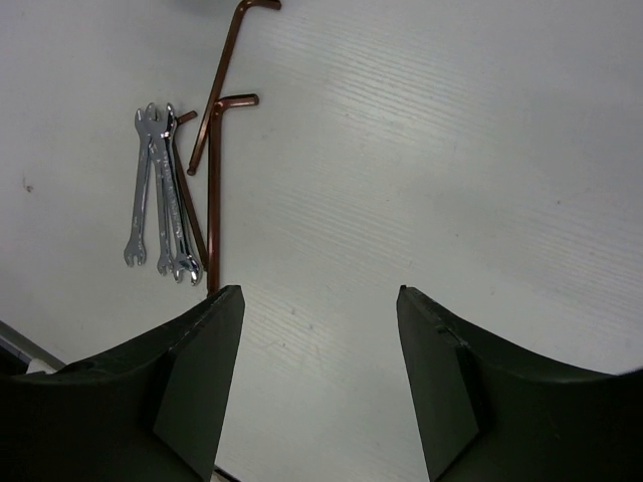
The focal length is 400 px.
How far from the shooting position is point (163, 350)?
0.084m

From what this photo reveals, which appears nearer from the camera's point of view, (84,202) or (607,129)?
(607,129)

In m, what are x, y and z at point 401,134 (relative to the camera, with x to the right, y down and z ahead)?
(0.057, -0.071, 0.268)

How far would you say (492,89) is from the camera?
25.0 cm

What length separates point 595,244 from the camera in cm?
23.5

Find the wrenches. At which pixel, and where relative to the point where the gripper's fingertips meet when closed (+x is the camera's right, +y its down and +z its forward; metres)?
[161,196], offset (-0.129, -0.056, 0.177)

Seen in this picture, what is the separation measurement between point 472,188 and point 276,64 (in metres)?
0.168

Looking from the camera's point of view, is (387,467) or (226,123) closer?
(387,467)

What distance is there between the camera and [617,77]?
0.230 m

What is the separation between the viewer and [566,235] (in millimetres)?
240

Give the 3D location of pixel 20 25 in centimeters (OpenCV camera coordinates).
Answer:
(-28.2, -20.3, 37.2)

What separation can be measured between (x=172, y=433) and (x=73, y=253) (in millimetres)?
338

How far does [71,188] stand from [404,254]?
0.991 feet

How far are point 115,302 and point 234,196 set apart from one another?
150 mm

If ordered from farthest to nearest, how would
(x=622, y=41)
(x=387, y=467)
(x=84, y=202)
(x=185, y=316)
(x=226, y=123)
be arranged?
(x=84, y=202) → (x=226, y=123) → (x=387, y=467) → (x=622, y=41) → (x=185, y=316)

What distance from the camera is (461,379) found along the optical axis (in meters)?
0.081

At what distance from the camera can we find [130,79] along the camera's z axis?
335mm

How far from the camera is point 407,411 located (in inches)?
10.68
